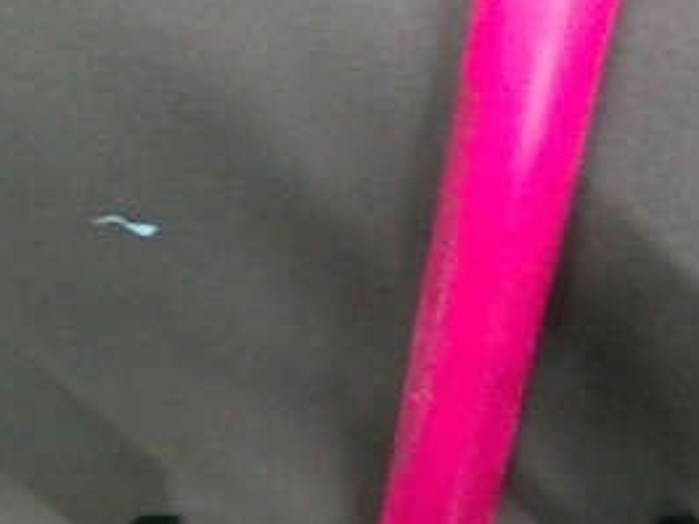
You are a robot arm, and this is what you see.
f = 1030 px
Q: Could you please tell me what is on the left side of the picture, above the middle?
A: It is a tiny, pale, curved speck with a thin tail, perhaps a bit of debris or a mark.
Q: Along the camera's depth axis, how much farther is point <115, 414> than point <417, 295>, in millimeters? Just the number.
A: 21
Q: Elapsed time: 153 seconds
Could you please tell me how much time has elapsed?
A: 153 seconds
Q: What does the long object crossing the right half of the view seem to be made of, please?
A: It looks like smooth, shiny plastic or a painted material, though it's hard to be certain.
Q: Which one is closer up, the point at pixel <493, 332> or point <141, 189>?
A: point at pixel <493, 332>
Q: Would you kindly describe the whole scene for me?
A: A bright pink, rod-like object runs from the top edge to the bottom edge, right of the centre, against a plain grey surface. A small pale speck lies to the left, and soft shadows fall across the surface. Small dark shapes are just visible along the bottom edge.
